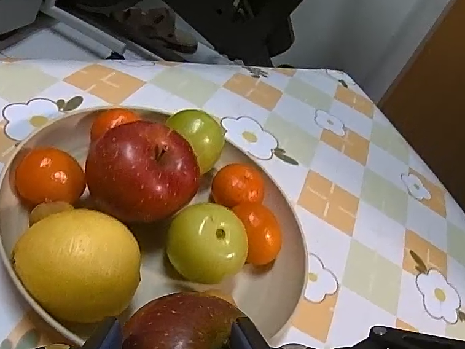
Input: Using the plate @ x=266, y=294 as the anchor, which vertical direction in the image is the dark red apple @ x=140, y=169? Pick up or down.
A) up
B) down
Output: A) up
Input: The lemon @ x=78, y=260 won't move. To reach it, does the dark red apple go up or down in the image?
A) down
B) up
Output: A) down
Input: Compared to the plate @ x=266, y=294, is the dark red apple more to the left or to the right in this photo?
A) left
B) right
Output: A) left
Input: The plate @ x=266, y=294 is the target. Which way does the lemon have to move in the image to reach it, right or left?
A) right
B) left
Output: A) right
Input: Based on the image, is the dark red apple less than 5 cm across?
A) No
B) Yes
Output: A) No
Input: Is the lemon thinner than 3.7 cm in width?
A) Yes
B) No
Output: B) No
